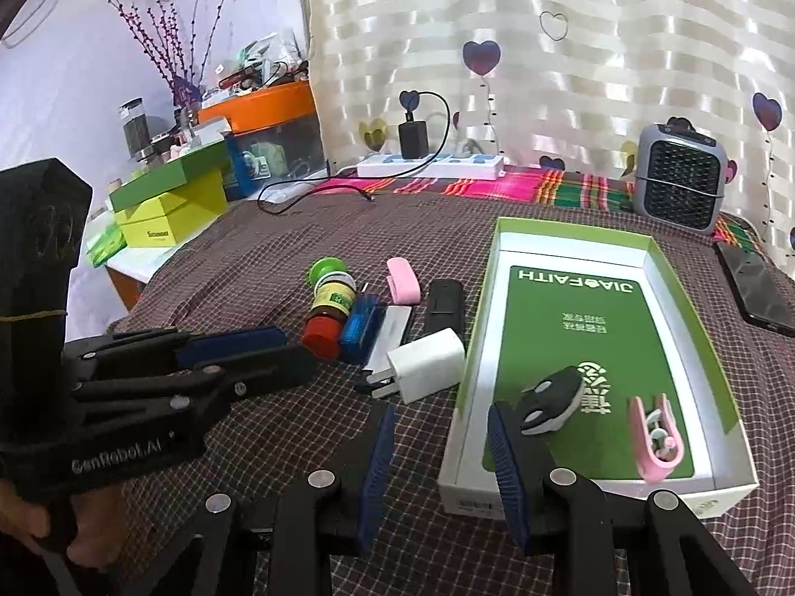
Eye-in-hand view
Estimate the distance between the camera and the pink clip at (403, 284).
10.2 inches
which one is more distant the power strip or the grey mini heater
The power strip
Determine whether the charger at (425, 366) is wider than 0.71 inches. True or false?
True
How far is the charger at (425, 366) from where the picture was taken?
7.3 inches
